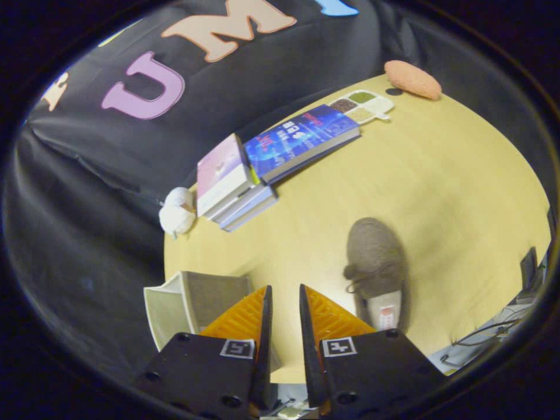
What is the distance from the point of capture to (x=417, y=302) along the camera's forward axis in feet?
0.684

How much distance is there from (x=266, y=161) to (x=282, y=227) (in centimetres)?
17.1

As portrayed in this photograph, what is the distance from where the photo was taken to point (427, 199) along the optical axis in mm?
264

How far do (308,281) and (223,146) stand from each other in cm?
47.0

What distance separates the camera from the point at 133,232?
0.664m

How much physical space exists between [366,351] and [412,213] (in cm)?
30.1

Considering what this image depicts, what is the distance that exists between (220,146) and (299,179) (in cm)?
28.3

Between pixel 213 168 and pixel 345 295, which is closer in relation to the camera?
pixel 345 295

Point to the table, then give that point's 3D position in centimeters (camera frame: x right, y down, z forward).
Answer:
(434, 193), at (27.4, -3.8, 25.9)

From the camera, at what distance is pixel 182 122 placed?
594 millimetres

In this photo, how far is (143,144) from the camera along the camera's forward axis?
1.959ft

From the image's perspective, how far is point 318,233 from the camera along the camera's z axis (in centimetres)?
35.7

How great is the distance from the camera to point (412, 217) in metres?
0.271

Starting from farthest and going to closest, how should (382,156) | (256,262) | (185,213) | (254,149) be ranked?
1. (185,213)
2. (254,149)
3. (256,262)
4. (382,156)

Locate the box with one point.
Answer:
[183,307]

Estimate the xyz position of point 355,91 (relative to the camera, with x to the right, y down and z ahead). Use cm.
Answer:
(23.9, -44.6, 47.3)

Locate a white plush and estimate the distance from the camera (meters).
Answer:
[177,213], 0.532 meters

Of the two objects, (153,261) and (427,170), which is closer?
(427,170)

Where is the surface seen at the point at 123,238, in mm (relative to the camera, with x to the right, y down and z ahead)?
(-670, 130, 607)

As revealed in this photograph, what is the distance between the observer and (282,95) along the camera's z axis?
0.604 meters
